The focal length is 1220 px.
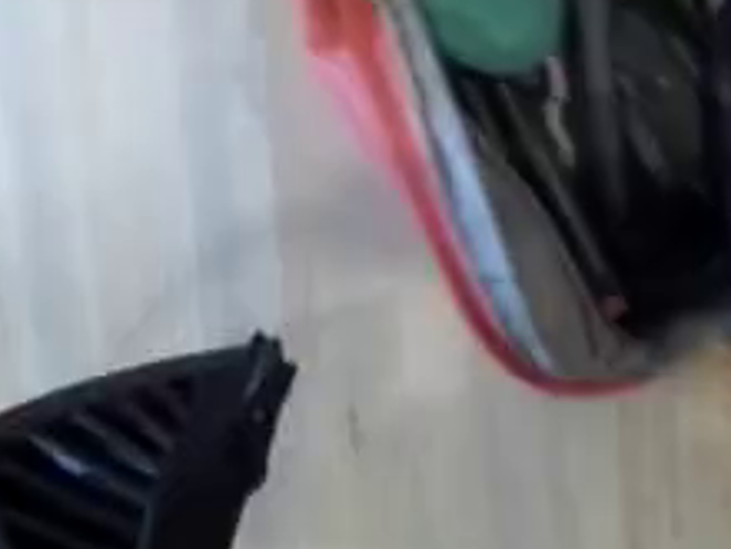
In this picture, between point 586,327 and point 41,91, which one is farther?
point 41,91

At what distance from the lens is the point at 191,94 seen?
1.131 ft

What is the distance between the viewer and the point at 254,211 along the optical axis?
0.35m

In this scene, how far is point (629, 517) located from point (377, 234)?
0.11 meters

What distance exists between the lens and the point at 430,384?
1.135 ft

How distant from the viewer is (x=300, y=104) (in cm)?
34.1

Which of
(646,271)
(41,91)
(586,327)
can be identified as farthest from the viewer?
(41,91)

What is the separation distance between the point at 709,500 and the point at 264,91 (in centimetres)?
17.1

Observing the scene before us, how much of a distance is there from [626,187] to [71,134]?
153mm

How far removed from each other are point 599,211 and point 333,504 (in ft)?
0.38

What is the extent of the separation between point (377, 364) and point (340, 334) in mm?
13

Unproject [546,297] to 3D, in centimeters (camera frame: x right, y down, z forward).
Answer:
(4.2, 0.5, 27.7)

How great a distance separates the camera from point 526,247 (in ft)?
0.90

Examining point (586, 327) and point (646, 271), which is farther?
point (646, 271)

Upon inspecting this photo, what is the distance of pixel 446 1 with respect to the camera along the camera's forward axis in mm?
290

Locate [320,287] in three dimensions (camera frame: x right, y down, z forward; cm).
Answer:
(-1.2, 0.4, 34.7)

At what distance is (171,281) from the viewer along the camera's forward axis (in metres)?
0.35

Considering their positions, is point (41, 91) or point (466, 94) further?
point (41, 91)

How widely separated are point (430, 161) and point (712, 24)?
8.9 cm

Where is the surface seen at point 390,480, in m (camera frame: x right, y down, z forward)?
(0.008, 0.059, 0.351)

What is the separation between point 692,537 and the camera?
342 millimetres

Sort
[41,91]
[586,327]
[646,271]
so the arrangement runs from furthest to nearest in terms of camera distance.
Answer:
1. [41,91]
2. [646,271]
3. [586,327]

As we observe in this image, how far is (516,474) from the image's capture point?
346 millimetres
